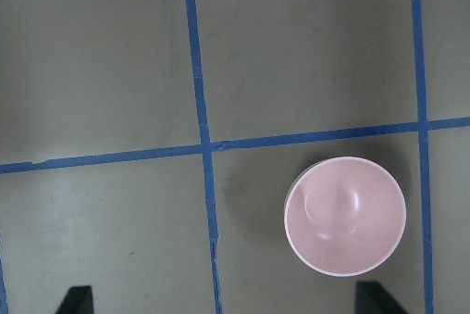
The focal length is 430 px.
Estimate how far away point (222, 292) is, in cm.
48.2
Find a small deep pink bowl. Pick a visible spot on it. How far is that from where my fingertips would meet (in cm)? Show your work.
Where the fingertips would meet: pixel (221, 293), depth ≈ 16.0 cm
Small deep pink bowl: pixel (345, 206), depth ≈ 47.3 cm
Forward = object depth - fingertip depth = 47.3 - 16.0 = 31.3 cm
Right of the fingertips ≈ 16.0 cm
Down from the fingertips ≈ 1.7 cm
Distance = sqrt(forward^2 + right^2 + down^2) = sqrt(31.3^2 + 16.0^2 + 1.7^2) = 35.2 cm
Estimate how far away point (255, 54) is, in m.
0.460
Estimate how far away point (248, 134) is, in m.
0.468
